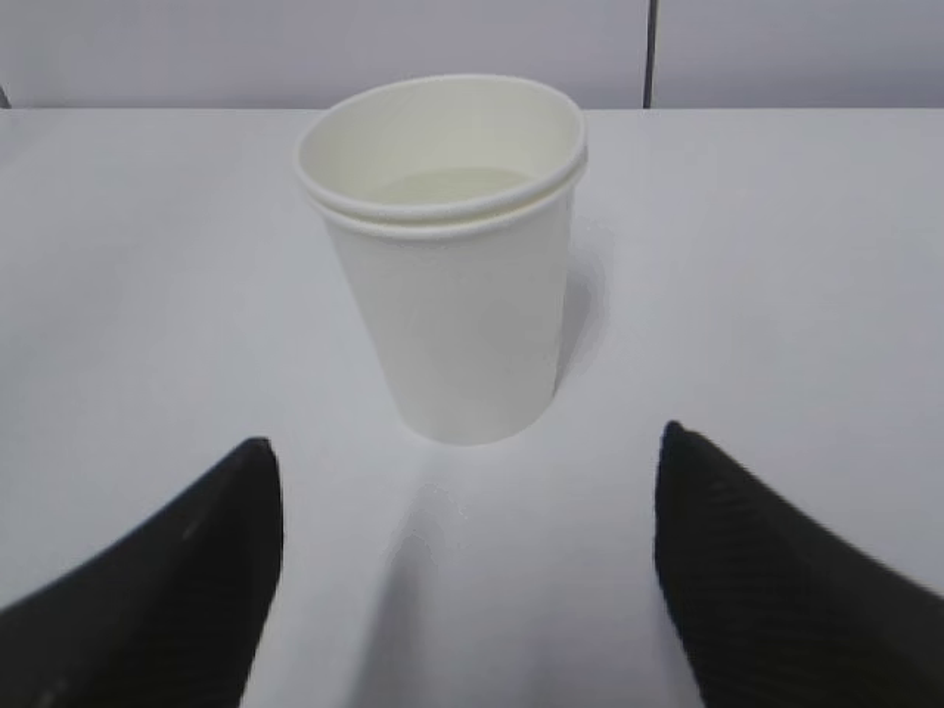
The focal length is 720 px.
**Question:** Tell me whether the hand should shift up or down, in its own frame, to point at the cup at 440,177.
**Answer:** up

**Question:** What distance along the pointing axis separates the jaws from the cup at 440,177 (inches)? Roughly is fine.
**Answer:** 5

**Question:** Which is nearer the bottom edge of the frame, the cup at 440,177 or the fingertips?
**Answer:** the fingertips

